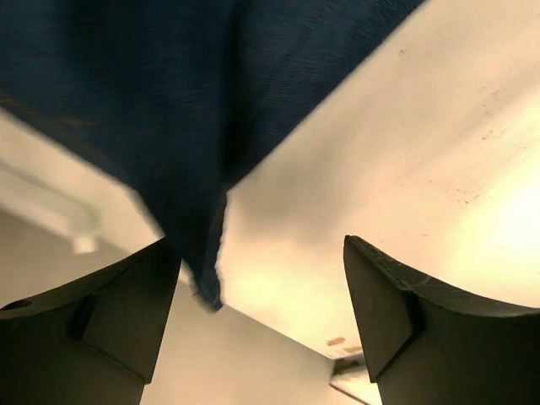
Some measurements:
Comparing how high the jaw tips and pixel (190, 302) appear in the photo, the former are higher.
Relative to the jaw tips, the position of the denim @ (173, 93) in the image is higher.
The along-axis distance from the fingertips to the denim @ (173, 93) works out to 4.4 cm.
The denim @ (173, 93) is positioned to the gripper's left.
